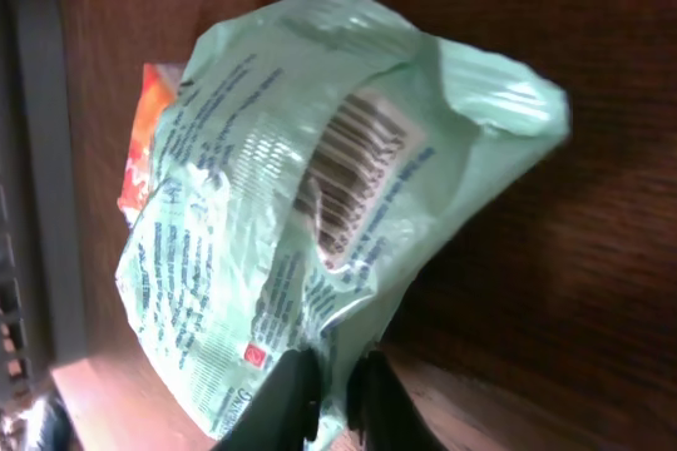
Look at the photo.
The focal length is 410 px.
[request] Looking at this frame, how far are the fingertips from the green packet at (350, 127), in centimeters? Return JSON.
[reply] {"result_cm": 6.0}
